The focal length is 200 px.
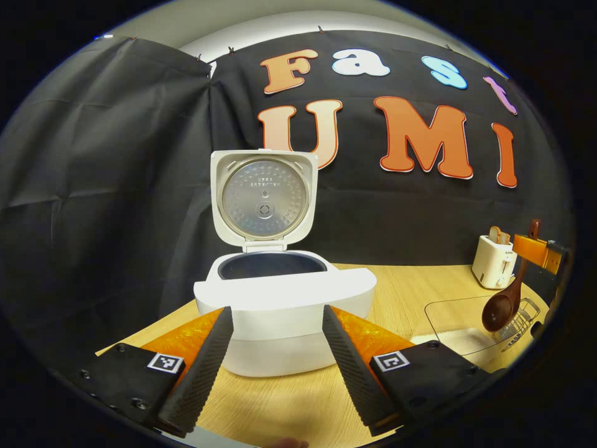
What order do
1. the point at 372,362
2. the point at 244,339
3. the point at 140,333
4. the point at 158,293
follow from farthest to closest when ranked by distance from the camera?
the point at 158,293 → the point at 140,333 → the point at 244,339 → the point at 372,362

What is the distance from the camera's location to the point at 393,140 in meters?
0.544

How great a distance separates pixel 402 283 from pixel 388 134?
54.3 cm

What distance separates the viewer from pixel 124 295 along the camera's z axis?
43.7 centimetres

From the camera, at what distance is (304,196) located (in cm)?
45.6

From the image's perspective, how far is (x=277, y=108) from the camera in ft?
2.182

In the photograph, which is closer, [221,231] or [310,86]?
[221,231]

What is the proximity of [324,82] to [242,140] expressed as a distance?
18.50 inches

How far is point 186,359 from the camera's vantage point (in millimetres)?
64

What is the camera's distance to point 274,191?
17.24 inches

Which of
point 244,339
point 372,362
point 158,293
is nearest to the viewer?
point 372,362

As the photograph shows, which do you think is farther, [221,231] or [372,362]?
[221,231]

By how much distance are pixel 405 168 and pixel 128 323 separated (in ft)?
3.731

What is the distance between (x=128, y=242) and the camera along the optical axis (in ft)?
1.552

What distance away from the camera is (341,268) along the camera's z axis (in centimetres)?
70.4

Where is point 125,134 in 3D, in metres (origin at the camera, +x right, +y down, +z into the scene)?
(-0.585, -0.368, 0.419)

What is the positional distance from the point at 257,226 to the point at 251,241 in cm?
4.3

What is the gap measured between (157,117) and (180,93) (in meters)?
0.228

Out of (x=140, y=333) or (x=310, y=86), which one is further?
(x=310, y=86)

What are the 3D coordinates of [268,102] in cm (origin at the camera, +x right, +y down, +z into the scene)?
(-10.5, -57.3, 67.8)

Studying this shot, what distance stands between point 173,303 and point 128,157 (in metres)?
0.641

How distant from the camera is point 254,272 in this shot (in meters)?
0.444

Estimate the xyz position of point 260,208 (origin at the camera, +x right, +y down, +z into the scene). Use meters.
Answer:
(-0.085, -0.041, 0.443)
